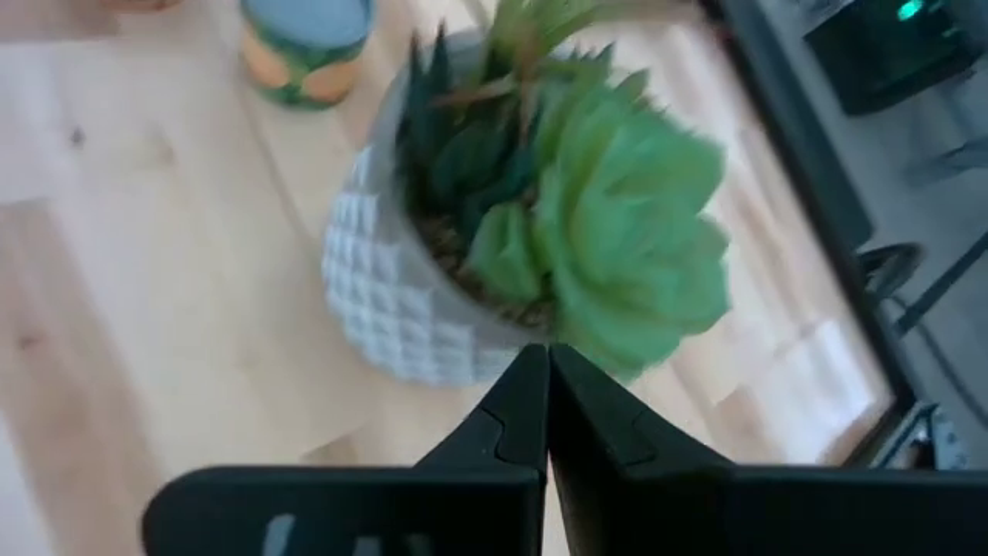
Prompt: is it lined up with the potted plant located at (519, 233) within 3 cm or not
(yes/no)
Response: Yes.

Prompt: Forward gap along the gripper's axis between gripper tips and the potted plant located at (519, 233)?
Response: 40 mm.

